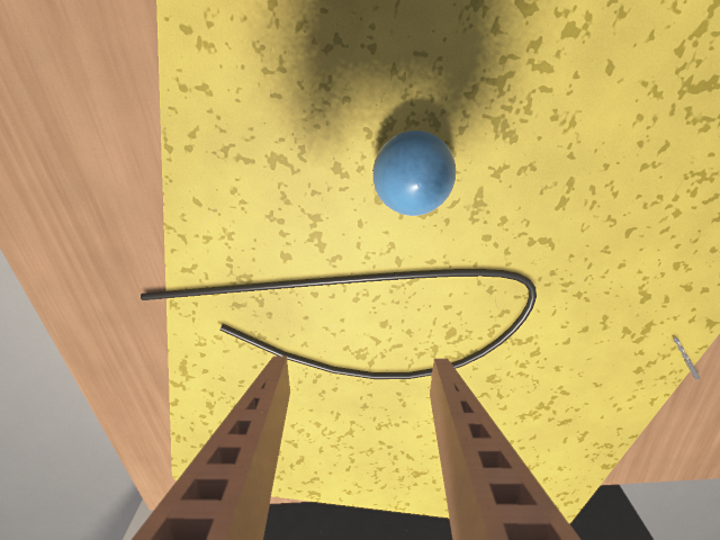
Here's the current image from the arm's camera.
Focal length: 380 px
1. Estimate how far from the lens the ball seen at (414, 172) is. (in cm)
~17.8 cm
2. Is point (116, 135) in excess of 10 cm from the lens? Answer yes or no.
Yes
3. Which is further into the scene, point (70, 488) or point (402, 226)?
Point (70, 488)
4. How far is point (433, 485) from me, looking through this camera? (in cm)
~35.2 cm
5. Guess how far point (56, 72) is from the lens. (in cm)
~19.7 cm
